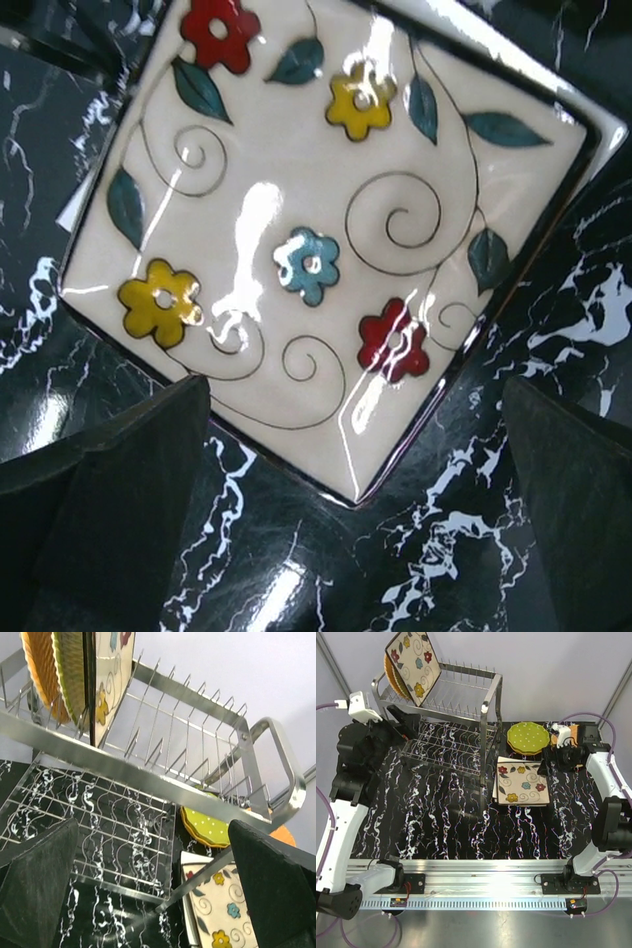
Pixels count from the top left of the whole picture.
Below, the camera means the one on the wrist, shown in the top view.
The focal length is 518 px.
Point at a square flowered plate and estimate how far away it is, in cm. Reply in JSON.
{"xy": [318, 224], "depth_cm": 25.1}
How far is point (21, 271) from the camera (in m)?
0.348
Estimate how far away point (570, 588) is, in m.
0.103
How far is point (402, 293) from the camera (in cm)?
24.3
